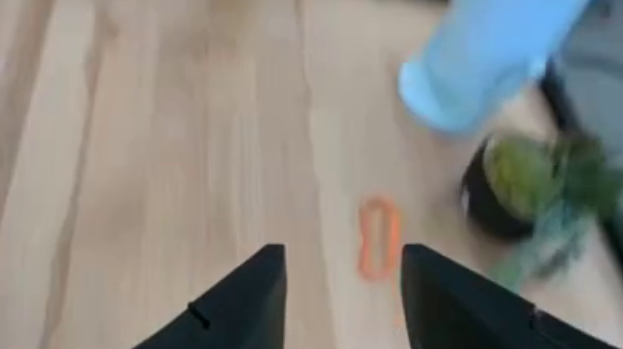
### So which is further, the surface at [509, 201] or the surface at [282, 10]?
surface at [282, 10]

### So which is further, the surface at [227, 129] or the surface at [90, 301]?
surface at [227, 129]

### So which is further, the surface at [615, 24] or the surface at [395, 193]?
surface at [615, 24]

### Find the distance between the surface at [482, 197] and the camera. Answer in cm. Digits only.
44.3

### How far does the surface at [615, 24] sit from the surface at [90, 301]? Answer in cm. Digits only.
298.7

### Now find how far the surface at [227, 129] is from the surface at [482, 197]. Answer in cm. Digits only.
22.3

### I'm wondering how far the surface at [509, 201] is from the surface at [395, 193]. Answer in cm. Digits only.
9.6

